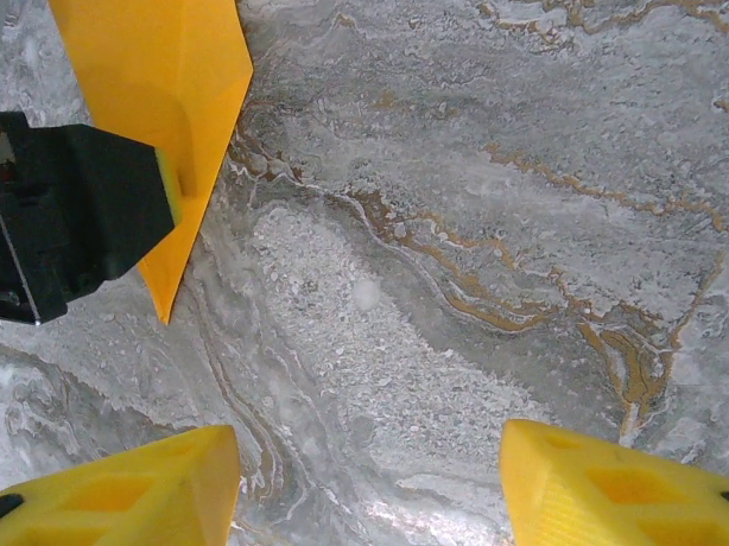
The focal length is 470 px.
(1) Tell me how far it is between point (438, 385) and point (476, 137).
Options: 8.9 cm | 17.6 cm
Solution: 8.9 cm
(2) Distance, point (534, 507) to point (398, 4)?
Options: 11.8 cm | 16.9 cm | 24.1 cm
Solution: 16.9 cm
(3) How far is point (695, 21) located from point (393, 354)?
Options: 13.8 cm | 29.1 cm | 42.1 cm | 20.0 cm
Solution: 13.8 cm
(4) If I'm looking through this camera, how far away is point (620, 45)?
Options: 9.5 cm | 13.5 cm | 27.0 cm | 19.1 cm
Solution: 13.5 cm
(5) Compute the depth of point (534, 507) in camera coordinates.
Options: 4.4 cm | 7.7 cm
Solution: 7.7 cm
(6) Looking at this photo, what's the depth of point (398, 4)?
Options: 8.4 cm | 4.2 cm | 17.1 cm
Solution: 17.1 cm
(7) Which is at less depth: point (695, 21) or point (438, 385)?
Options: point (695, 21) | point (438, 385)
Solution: point (695, 21)
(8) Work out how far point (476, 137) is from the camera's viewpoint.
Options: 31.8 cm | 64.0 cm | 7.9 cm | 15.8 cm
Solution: 15.8 cm
